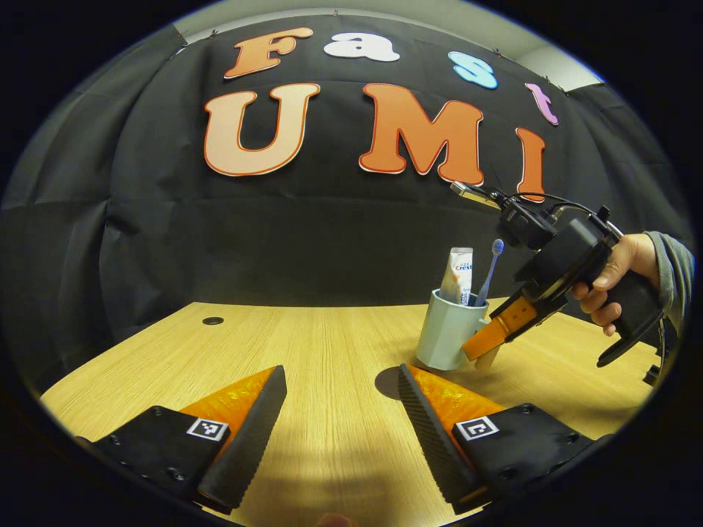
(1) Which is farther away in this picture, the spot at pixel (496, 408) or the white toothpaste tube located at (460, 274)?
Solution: The white toothpaste tube located at (460, 274)
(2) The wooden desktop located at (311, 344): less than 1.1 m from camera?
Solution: Yes
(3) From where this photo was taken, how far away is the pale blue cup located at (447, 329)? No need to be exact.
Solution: 0.29 m
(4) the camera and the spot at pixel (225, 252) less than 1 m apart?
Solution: Yes
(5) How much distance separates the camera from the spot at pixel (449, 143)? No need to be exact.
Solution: 0.53 m
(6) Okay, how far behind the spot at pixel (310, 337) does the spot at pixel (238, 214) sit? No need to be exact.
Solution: 0.08 m
